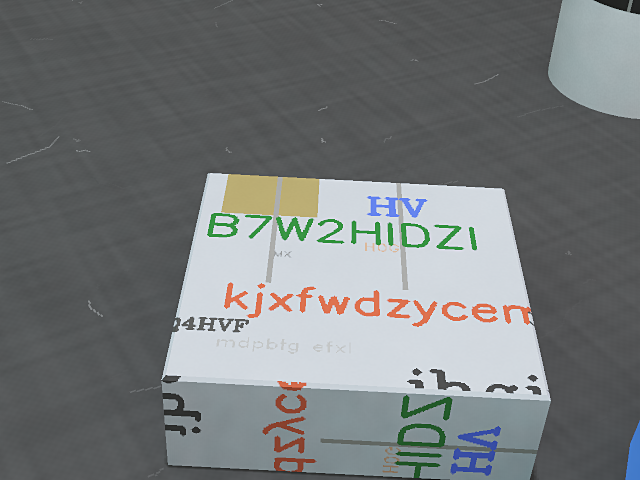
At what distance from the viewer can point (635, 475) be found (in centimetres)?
19.3

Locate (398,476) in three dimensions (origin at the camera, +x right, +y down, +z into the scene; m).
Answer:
(0.018, 0.054, 0.218)

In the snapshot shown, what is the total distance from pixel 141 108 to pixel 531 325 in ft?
0.602

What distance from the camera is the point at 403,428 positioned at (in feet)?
0.685

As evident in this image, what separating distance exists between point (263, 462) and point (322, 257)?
2.03 inches

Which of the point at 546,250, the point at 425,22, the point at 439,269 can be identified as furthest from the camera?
the point at 425,22

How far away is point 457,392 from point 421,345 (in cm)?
1.5

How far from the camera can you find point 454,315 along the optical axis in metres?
0.221

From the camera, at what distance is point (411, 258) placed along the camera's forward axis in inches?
9.36

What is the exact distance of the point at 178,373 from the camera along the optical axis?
0.665 ft

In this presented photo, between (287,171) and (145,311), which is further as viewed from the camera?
(287,171)

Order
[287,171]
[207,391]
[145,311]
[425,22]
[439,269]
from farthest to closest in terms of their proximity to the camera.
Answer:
[425,22]
[287,171]
[145,311]
[439,269]
[207,391]

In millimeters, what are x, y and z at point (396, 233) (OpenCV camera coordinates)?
(20, -2, 246)

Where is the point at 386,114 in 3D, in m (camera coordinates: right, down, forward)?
(0.024, -0.046, 0.353)

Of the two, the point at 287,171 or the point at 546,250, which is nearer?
the point at 546,250

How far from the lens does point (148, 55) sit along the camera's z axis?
1.253ft

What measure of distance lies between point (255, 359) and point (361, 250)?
0.047 meters

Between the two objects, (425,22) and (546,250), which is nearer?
(546,250)

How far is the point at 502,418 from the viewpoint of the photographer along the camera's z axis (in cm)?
20.6

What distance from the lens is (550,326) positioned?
0.263m

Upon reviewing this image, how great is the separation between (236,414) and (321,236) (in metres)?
0.056

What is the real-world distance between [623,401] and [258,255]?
98 millimetres

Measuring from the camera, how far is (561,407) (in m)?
0.239
